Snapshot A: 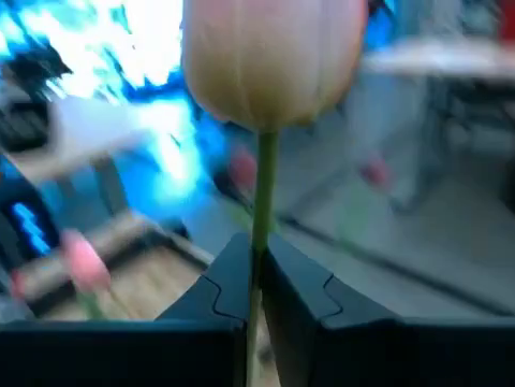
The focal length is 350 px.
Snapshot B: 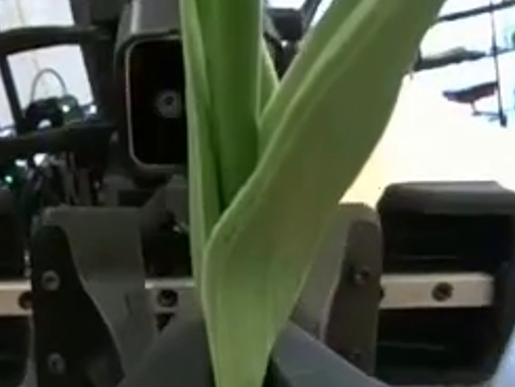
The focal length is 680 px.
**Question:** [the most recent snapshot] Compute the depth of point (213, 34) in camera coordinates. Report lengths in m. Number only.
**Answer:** 0.09

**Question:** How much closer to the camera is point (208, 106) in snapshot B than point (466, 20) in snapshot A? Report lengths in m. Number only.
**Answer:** 2.14

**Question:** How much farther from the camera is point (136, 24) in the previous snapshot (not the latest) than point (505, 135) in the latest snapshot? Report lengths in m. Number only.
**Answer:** 1.03

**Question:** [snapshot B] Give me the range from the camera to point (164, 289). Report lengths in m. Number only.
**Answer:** 0.18

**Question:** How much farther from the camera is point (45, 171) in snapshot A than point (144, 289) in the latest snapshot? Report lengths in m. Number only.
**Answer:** 1.07

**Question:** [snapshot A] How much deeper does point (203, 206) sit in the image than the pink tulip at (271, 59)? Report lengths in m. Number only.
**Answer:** 2.44

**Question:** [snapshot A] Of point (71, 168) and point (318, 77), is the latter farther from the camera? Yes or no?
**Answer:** no

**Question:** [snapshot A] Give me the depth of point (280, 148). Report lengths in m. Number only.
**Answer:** 3.23

